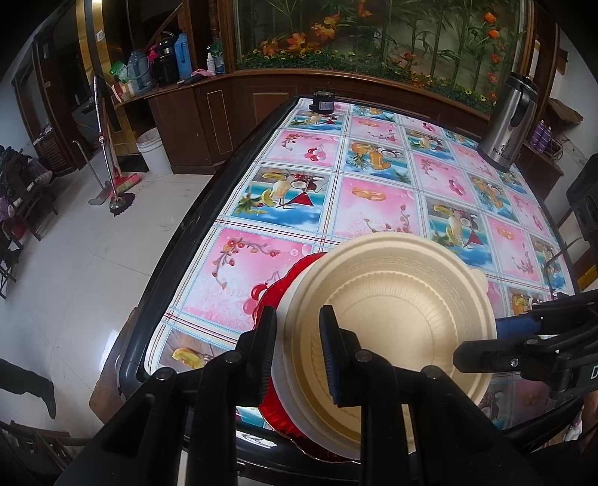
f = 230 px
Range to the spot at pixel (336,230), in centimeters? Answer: approximately 30.2cm
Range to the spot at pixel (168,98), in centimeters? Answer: approximately 105.7cm
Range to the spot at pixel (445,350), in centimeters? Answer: approximately 13.5cm
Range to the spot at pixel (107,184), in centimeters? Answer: approximately 159.5cm
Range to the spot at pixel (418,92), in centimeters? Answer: approximately 92.6cm
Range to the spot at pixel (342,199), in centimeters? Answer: approximately 33.6cm
